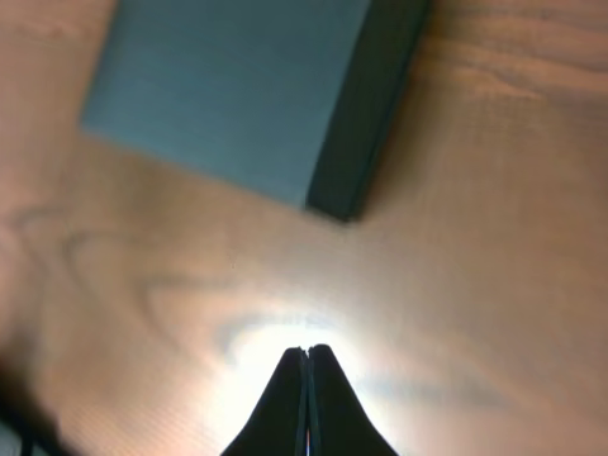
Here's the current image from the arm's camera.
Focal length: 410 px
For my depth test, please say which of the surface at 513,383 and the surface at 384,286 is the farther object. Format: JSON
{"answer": "surface at 384,286"}
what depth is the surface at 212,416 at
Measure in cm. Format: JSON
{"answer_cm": 31.8}
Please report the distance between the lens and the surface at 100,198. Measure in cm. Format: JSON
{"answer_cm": 40.0}
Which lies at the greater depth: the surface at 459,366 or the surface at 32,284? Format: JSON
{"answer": "surface at 32,284"}
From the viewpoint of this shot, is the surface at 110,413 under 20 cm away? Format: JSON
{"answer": false}
